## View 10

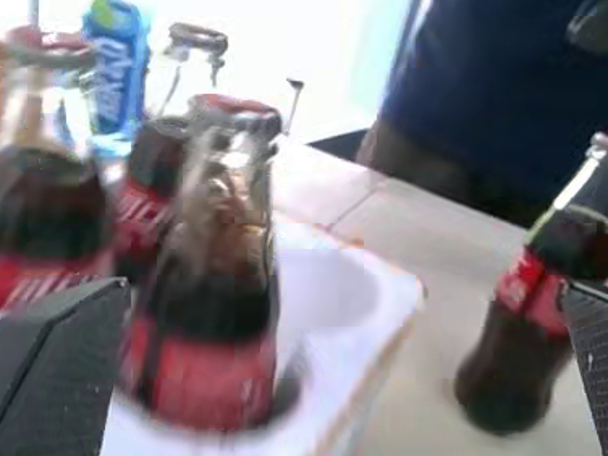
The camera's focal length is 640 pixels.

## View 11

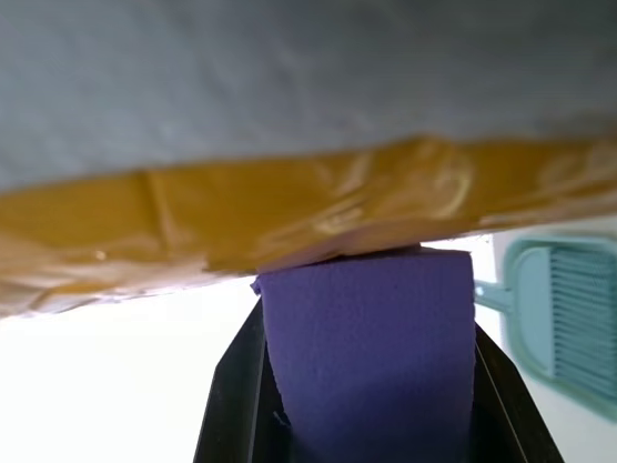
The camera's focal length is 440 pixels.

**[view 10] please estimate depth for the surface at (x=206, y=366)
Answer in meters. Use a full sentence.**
The image puts the surface at (x=206, y=366) at a depth of 0.188 m.

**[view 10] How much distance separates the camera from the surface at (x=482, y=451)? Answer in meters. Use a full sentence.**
The z-distance from the camera to the surface at (x=482, y=451) is 0.356 m.

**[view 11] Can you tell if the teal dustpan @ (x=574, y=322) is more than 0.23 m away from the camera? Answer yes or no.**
Yes.

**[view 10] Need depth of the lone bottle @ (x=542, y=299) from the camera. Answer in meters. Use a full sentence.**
Seen from the camera, the lone bottle @ (x=542, y=299) lies at a depth of 0.336 m.

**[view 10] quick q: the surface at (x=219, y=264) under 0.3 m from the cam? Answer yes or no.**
Yes.

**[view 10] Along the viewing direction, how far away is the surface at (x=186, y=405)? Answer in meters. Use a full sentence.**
Relative to the camera, the surface at (x=186, y=405) sits at a depth of 0.187 m.

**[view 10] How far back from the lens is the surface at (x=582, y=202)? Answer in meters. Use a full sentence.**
The camera's distance to the surface at (x=582, y=202) comes out to 0.330 m.

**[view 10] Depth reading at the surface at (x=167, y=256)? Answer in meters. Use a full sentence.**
In camera coordinates, the surface at (x=167, y=256) has a depth of 0.191 m.

